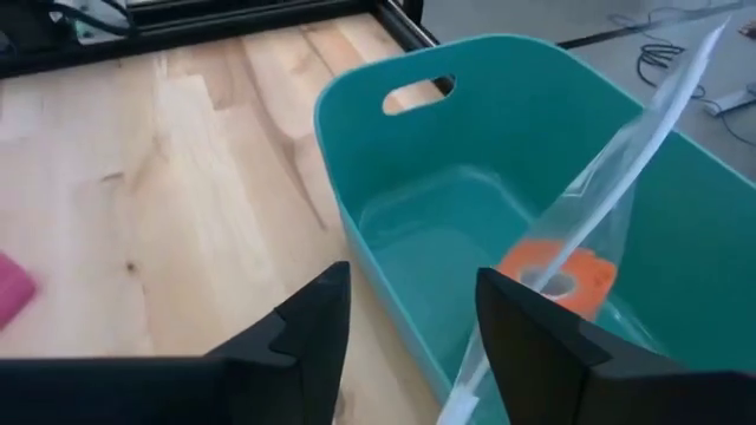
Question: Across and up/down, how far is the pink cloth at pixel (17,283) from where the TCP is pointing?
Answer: left 25.6 centimetres / down 7.9 centimetres

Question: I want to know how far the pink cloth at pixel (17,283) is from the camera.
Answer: 25.7 centimetres

